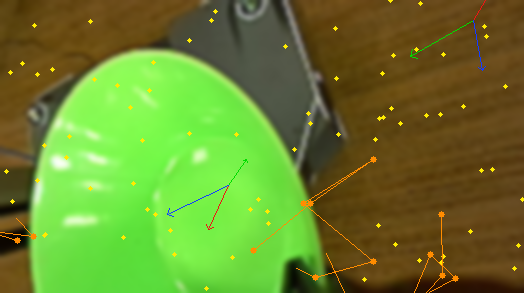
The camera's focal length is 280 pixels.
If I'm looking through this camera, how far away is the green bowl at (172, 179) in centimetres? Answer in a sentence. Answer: It's roughly 18.3 cm from the lens.
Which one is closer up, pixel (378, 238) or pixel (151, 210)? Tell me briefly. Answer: Pixel (151, 210), I think.
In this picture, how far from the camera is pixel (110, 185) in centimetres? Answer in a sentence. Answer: That's 17.8 cm.
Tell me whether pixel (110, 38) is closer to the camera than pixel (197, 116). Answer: no
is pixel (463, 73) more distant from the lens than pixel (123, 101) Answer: yes
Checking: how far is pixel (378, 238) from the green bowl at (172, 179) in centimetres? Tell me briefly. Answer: Straight line: 63.3 cm.
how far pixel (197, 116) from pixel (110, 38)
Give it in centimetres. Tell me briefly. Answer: Roughly 103.2 cm in a straight line.
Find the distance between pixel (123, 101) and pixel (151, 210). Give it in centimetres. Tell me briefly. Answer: ~7.2 cm
